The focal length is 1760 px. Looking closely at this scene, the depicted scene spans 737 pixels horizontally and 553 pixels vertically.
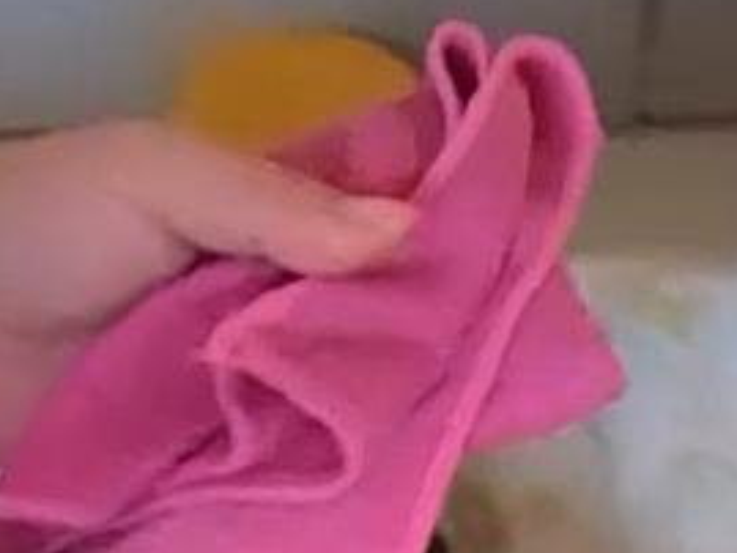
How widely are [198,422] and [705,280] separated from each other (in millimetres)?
399

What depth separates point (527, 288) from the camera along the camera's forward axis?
366mm

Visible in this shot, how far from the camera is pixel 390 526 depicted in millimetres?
342

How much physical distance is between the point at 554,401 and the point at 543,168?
0.235 feet

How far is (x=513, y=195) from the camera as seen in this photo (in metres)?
0.383

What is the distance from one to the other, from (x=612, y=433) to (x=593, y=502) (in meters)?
0.036

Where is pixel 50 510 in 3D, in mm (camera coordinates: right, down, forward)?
(-63, 47, 358)

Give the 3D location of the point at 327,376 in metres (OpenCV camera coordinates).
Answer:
(-0.008, 0.020, 0.345)

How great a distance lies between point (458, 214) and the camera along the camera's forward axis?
36.9 centimetres

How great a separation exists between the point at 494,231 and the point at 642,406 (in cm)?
33.5

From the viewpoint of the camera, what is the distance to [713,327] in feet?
2.282

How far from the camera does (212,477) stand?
1.142ft

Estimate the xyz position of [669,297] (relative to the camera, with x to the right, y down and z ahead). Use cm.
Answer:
(12.3, 0.8, 71.3)

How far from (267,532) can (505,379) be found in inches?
2.25

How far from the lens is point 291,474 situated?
1.125 feet

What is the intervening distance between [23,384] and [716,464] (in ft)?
1.141

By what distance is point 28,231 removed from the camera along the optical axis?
14.77 inches

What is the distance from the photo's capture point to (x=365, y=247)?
35.0cm
